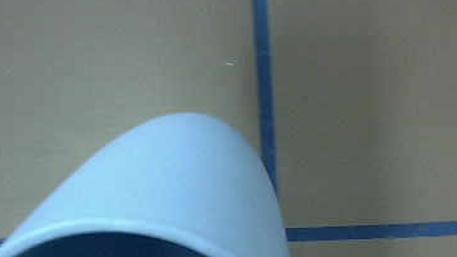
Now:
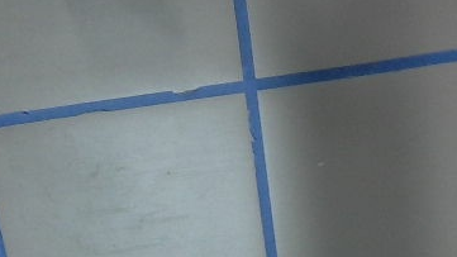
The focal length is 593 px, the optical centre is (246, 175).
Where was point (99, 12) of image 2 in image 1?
[99, 134]
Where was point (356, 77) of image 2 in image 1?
[396, 238]
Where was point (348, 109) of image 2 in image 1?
out of view
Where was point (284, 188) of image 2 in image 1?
out of view
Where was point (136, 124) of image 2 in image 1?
out of view
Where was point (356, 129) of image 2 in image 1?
out of view
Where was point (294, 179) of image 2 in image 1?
out of view
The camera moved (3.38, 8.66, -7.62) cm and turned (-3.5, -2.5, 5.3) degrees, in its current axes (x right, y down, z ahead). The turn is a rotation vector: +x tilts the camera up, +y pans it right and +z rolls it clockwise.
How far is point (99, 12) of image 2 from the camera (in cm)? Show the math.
Same point in image 1: (99, 134)
Lens distortion: small
Corrected for the turn = (99, 134) rotated by (3.5, 2.5, -5.3) degrees = (121, 111)
Disparity in y = 111 - 12 = 99 px
Pixels from centre = 111 - 175 = -64 px
Depth = (focal length * move down - pixels from centre * move ahead) / disparity = (593 * 8.66 - (-64) * (-7.62)) / 99 = (5135.38 - 487.68) / 99 = 4647.7 / 99 = 46.9 cm
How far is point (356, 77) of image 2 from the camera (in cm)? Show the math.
Same point in image 1: (396, 238)
Lens distortion: small
Corrected for the turn = (396, 238) rotated by (3.5, 2.5, -5.3) degrees = (427, 187)
Disparity in y = 187 - 77 = 110 px
Pixels from centre = 187 - 175 = 12 px
Depth = (focal length * move down - pixels from centre * move ahead) / disparity = (593 * 8.66 - 12 * (-7.62)) / 110 = (5135.38 - (-91.44)) / 110 = 5226.82 / 110 = 47.5 cm
